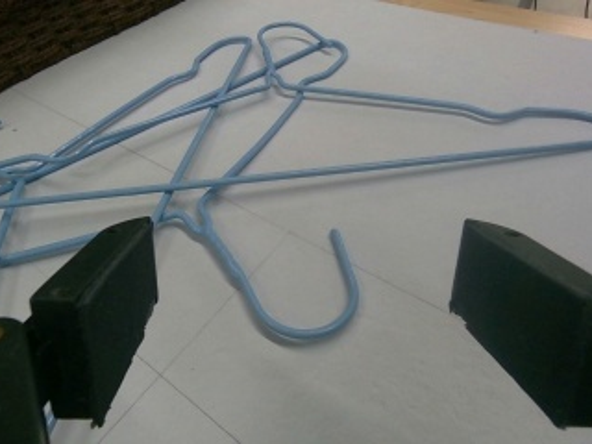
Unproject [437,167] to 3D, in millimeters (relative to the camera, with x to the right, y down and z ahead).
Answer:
(83, -32, 243)

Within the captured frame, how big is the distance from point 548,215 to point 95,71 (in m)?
0.346

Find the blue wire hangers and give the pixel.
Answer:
(283, 174)

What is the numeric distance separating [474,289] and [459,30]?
0.340 m

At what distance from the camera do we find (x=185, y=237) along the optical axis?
20.9cm

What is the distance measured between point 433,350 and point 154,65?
0.305 meters

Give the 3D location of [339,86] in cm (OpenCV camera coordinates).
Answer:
(3.2, -10.2, 30.5)

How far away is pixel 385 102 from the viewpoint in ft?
0.947

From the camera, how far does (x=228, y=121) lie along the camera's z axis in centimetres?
27.8

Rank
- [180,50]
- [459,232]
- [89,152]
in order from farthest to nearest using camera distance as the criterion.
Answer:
[180,50], [89,152], [459,232]

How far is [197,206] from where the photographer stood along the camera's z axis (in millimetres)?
221

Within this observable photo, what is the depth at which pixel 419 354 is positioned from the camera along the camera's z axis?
0.547ft

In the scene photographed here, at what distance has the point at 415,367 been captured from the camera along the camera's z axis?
163 mm

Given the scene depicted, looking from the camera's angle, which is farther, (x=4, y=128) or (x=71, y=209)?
(x=4, y=128)

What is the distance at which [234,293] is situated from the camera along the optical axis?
0.612ft

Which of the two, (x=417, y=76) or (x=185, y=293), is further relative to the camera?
(x=417, y=76)

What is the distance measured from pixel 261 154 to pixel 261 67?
112 mm

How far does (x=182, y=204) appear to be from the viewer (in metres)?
0.226
